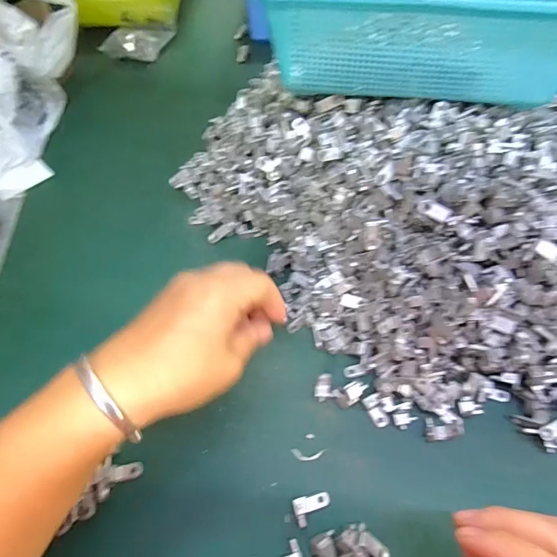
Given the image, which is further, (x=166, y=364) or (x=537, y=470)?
(x=537, y=470)

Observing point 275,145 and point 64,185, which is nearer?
point 275,145

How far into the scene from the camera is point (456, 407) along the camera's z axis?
0.293 meters

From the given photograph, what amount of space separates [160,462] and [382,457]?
16.4 centimetres

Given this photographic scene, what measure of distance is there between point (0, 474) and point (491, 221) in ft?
1.065

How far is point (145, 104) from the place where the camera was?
1.686 feet

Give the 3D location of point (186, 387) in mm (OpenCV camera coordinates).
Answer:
(-47, 57, 207)

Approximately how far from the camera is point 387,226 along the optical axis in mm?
314

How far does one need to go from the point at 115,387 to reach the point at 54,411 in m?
0.033

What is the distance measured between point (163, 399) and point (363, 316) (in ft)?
0.564

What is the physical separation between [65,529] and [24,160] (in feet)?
1.194

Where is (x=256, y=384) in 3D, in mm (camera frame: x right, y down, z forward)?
(-16, 84, 313)

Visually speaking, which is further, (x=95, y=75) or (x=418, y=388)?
(x=95, y=75)

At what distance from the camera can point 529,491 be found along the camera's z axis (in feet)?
0.880

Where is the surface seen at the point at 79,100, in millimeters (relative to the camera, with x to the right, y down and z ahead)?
(-244, -219, 504)

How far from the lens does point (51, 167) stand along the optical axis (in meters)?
0.451

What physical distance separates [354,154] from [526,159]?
0.130 metres

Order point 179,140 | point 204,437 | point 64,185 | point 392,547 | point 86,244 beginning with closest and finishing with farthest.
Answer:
point 392,547 < point 204,437 < point 86,244 < point 64,185 < point 179,140

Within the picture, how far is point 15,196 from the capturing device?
43.5 centimetres

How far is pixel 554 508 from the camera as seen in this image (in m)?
0.265

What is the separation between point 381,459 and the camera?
0.927ft

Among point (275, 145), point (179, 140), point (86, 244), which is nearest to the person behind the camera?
point (275, 145)

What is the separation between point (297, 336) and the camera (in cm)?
33.1
